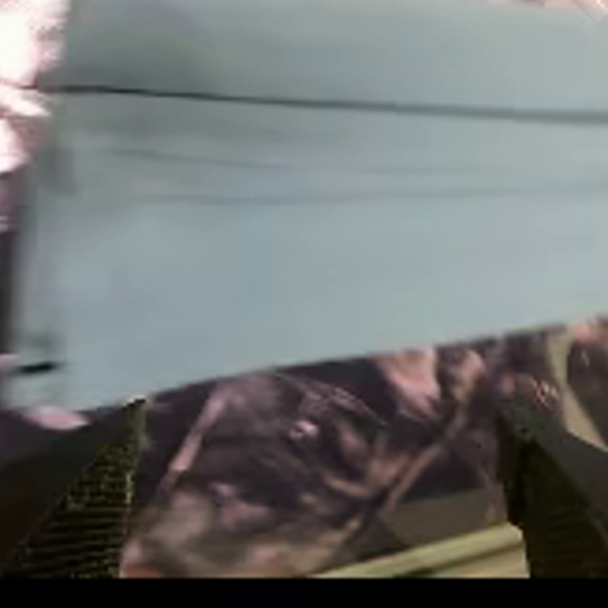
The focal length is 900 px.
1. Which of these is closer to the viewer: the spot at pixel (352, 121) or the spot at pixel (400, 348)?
spot at pixel (352, 121)
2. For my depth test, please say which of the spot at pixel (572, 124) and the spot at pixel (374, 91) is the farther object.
spot at pixel (572, 124)
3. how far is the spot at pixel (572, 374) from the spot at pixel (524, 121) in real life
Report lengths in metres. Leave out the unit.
0.164
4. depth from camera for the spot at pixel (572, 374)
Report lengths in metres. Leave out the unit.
0.515
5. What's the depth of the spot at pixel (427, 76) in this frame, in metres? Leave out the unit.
0.391
